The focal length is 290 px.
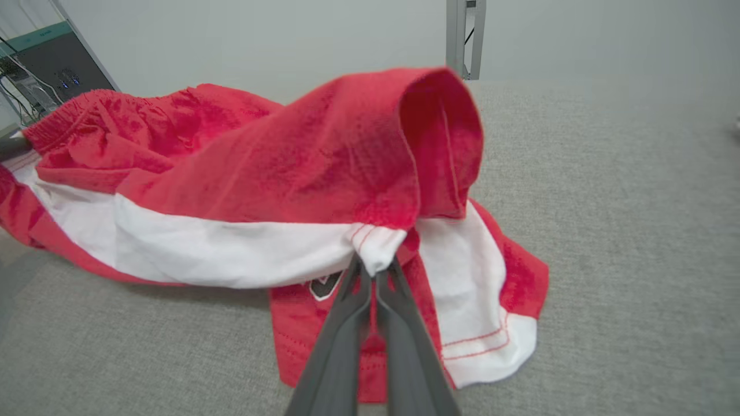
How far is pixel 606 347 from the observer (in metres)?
0.108

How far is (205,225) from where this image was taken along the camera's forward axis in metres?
0.130

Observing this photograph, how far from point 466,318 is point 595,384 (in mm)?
50

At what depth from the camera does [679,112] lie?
0.203 m

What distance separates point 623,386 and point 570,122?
0.190 m

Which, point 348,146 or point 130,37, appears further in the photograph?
point 130,37

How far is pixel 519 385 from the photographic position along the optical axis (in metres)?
0.107

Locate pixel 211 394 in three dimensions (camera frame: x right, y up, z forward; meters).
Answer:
(-0.072, -0.074, 0.129)

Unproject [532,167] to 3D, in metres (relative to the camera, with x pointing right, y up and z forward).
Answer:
(0.106, 0.042, 0.181)

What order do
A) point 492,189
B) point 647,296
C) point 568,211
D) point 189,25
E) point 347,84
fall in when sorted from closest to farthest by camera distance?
point 347,84 → point 647,296 → point 568,211 → point 492,189 → point 189,25

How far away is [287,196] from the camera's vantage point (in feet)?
0.366

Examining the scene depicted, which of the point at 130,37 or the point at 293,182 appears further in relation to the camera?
the point at 130,37

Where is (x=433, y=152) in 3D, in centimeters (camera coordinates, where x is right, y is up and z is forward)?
(2.2, 2.7, 9.6)

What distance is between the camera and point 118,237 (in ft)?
0.484

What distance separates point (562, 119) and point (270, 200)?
0.230 metres

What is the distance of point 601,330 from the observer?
0.112 m

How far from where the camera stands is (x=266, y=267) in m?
0.121

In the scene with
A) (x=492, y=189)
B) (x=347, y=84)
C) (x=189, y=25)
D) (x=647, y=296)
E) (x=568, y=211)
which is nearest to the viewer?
(x=347, y=84)

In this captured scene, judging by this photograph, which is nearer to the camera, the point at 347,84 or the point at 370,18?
the point at 347,84

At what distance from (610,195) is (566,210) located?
0.095 ft

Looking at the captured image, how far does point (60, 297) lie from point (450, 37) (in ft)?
2.172

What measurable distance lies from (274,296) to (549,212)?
15.1cm

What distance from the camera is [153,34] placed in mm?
690
